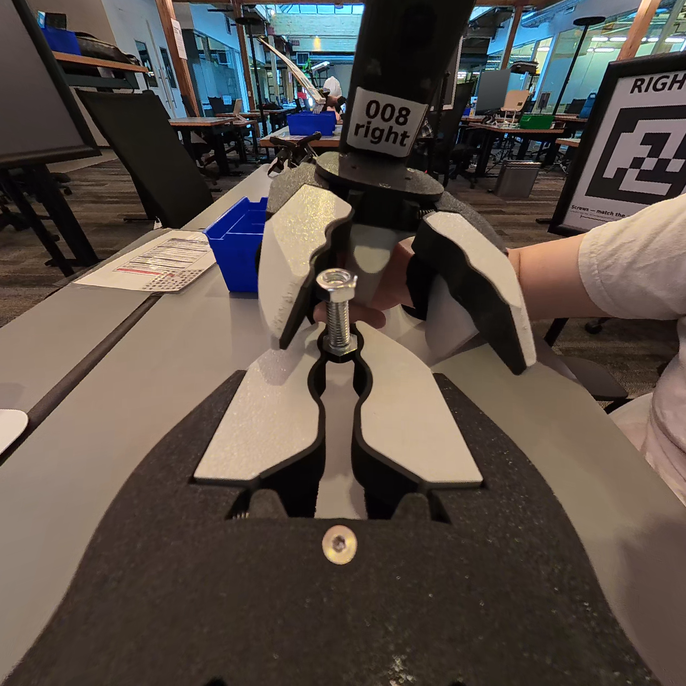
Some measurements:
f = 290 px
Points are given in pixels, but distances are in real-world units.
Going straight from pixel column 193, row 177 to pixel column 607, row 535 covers 62.4 in.
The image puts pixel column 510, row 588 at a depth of 1.8 in.
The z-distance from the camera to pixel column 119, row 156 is 35.3 in.
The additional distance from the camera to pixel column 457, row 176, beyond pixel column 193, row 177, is 140.1 in.
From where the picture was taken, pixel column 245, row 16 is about 182.9 in away.
